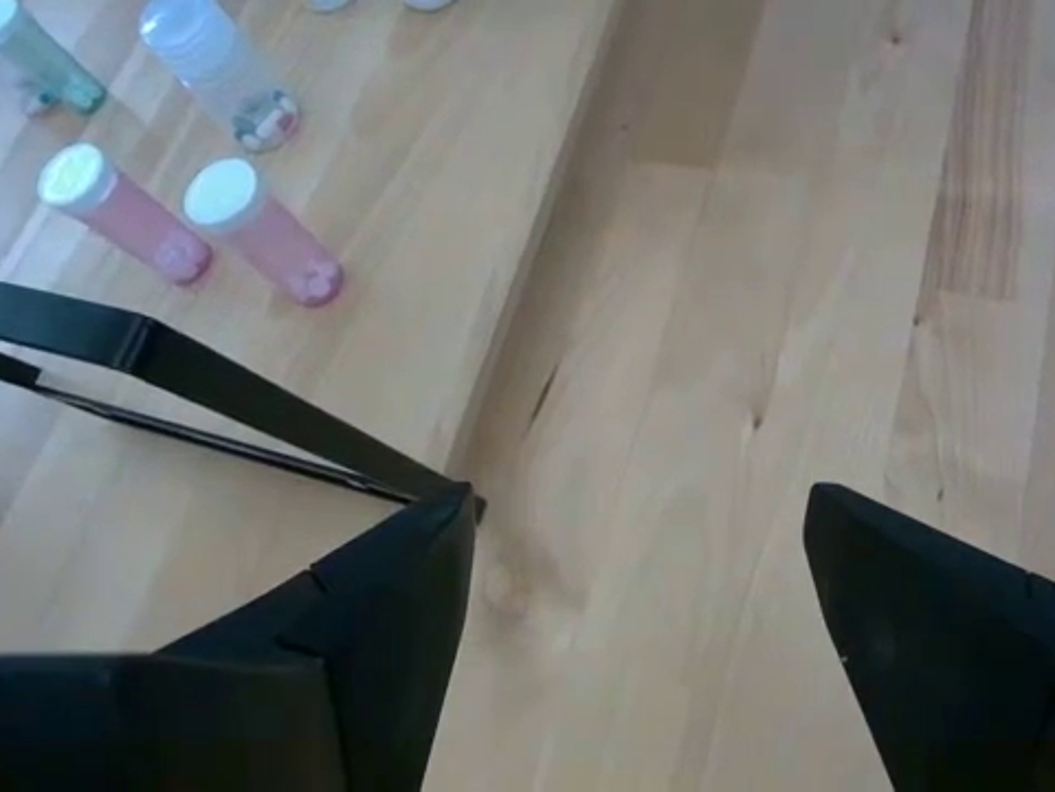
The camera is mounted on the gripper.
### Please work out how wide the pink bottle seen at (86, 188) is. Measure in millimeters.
For the pink bottle seen at (86, 188), the width is 23mm.

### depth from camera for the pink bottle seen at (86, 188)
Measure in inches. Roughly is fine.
The camera sees the pink bottle seen at (86, 188) at a depth of 10in.

